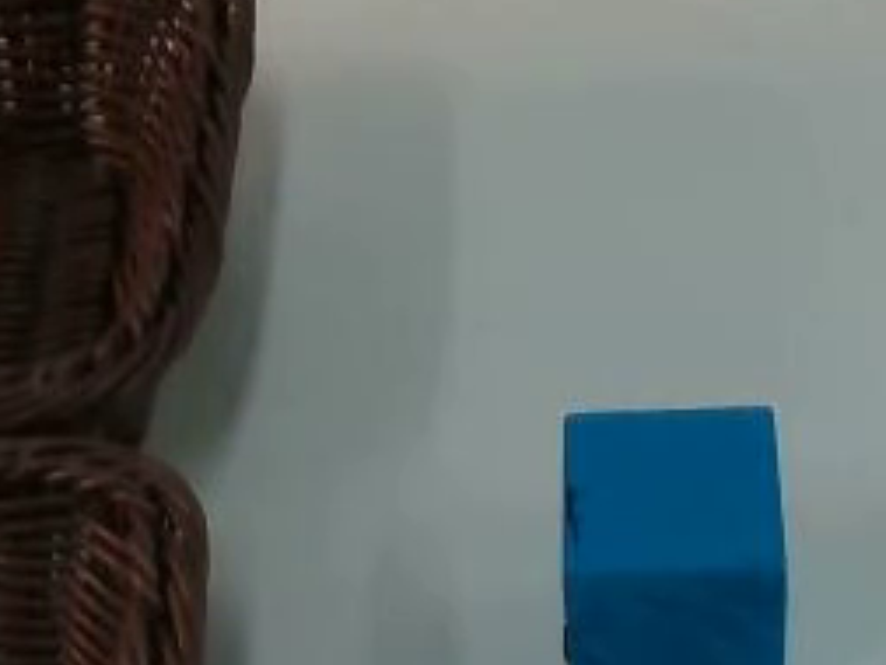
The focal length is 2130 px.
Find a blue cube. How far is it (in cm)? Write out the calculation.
Pixel: (677, 554)
Endpoints: (561, 565), (785, 557)
Apparent size = √((785 − 561)² + (565 − 557)²) = 224 px
Physical size ≈ 4.8 cm
Depth = focal length × physical size / apparent size = 2130 × 4.8 / 224 = 45.6 cm
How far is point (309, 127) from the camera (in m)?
0.64
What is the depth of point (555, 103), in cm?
63.9
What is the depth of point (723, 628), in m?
0.46
